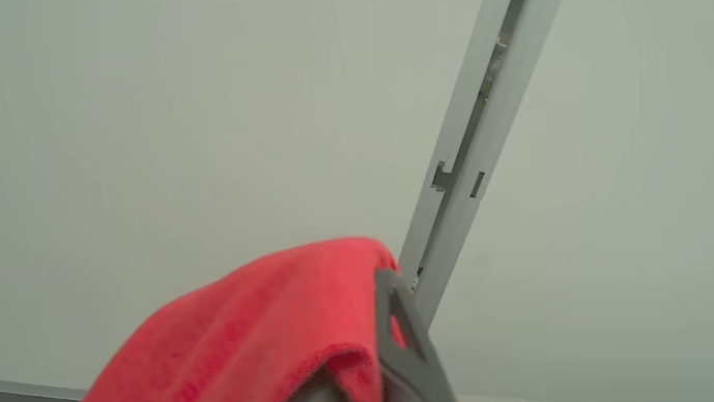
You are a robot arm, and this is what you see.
**Question:** How far away does the spot at 516,237 sit from the point where this was shot, in centimeters? Use a full sentence.
**Answer:** From the viewpoint of this photo, the spot at 516,237 is 69 cm away.

**Question:** How far away does the spot at 390,203 sit from the point where this was shot, in centimeters? Use a full sentence.
**Answer:** From the viewpoint of this photo, the spot at 390,203 is 65 cm away.

**Question:** How far away does the spot at 346,175 sit from the point where this was shot, in centimeters? Use a full sentence.
**Answer:** From the viewpoint of this photo, the spot at 346,175 is 63 cm away.

**Question:** How far away does the spot at 538,243 sit from the point where this was shot, in centimeters? Use a full sentence.
**Answer:** From the viewpoint of this photo, the spot at 538,243 is 70 cm away.

